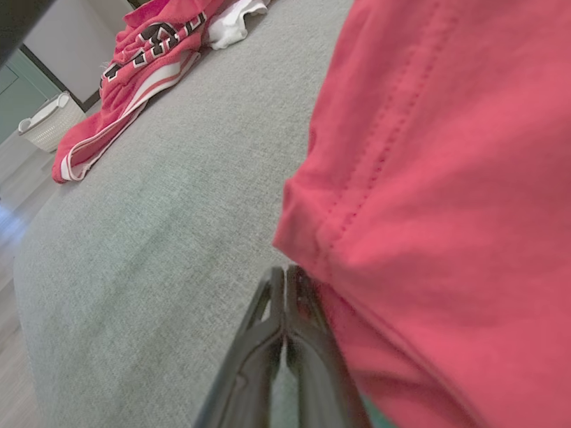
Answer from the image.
(1) Roughly how far is pixel x=463, y=64 from pixel x=455, y=172 in the actual scene? Tell me briefly.
Solution: Estimated: 26 millimeters.
(2) please estimate depth for pixel x=463, y=64
Tell me briefly.
Solution: I'd estimate 78 millimeters.
(3) If I drew a straight line from pixel x=542, y=174 to pixel x=544, y=109, how long would it be? Tell me briefly.
Solution: About 12 millimeters apart.
